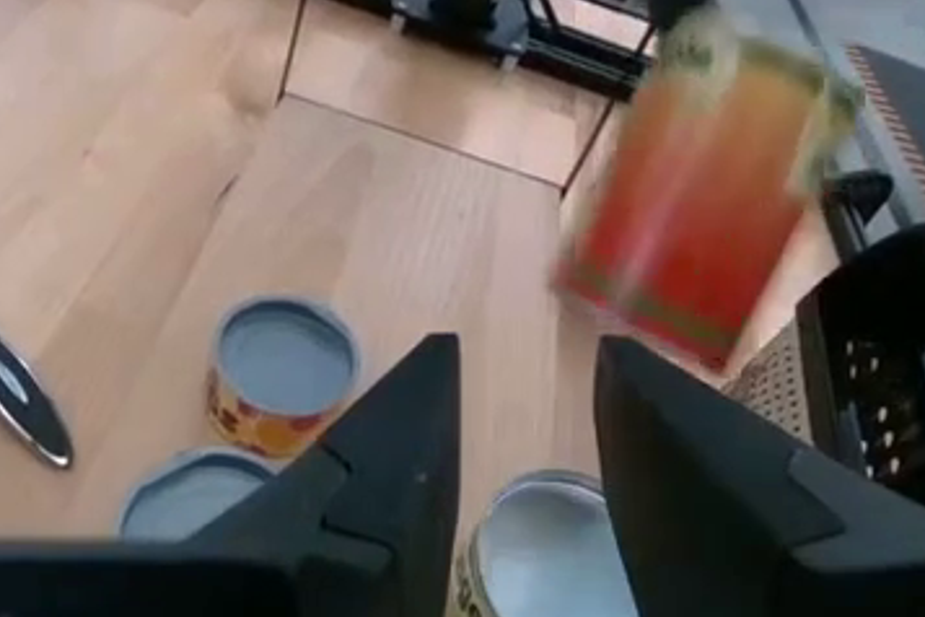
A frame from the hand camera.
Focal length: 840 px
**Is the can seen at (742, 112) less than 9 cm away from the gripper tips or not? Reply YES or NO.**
NO

